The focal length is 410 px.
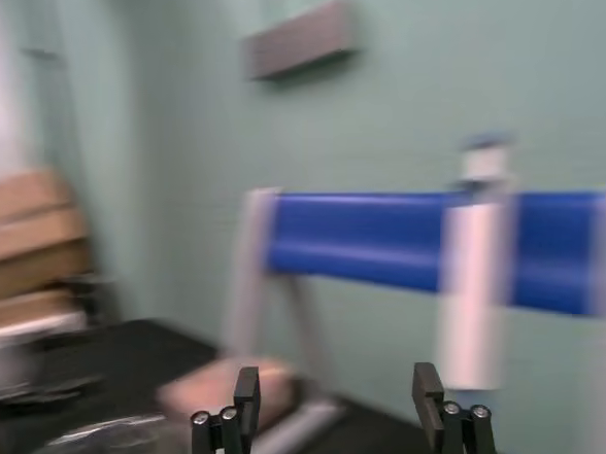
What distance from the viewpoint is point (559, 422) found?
58.9cm

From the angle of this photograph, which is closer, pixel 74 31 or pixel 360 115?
pixel 360 115

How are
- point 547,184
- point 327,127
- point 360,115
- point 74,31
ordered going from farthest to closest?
point 74,31
point 327,127
point 360,115
point 547,184

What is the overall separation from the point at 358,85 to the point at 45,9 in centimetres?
158.2

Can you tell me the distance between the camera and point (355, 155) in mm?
766

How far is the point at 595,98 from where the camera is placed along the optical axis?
1.649 feet

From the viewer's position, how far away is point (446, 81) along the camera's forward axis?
0.626 meters

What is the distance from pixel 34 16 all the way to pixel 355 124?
1773 millimetres

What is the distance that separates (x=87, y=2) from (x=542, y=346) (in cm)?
165.9

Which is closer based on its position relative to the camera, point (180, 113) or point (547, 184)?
point (547, 184)

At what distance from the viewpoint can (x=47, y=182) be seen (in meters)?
1.622

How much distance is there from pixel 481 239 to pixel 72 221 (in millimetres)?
1747

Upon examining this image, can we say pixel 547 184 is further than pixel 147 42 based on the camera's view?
No

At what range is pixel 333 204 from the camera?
1.070 ft

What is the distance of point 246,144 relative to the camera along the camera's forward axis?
0.970 m

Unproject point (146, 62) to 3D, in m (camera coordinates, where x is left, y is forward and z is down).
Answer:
(0.459, 1.211, -0.485)

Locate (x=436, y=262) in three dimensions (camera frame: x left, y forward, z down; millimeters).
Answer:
(-88, 265, 23)

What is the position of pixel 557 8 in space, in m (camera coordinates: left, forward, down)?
(-0.325, 0.515, -0.280)

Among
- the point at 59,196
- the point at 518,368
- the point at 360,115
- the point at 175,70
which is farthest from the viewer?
the point at 59,196

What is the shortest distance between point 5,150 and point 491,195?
260.5 cm

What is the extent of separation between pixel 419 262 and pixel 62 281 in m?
1.753

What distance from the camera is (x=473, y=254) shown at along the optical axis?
219 mm

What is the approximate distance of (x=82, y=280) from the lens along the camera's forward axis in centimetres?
167.4
